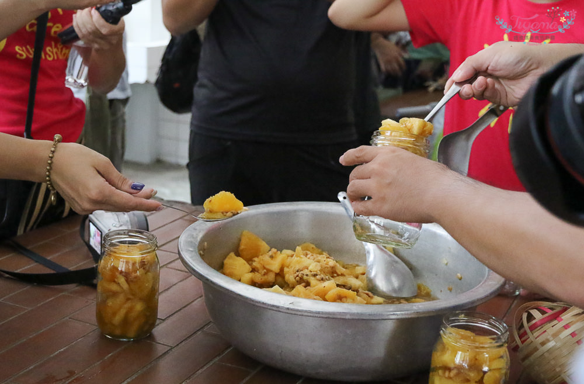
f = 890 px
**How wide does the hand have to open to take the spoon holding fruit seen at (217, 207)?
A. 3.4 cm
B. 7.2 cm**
A.

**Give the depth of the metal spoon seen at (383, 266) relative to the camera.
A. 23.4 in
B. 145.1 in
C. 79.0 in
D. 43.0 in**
D.

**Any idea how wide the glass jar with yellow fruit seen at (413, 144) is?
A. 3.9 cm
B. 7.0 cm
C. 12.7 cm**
B.

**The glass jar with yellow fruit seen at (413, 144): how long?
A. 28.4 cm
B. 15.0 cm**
B.

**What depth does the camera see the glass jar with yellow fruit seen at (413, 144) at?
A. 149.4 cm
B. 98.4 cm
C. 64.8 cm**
B.

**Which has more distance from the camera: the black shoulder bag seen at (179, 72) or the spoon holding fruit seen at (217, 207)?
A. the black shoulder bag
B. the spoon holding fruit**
A.

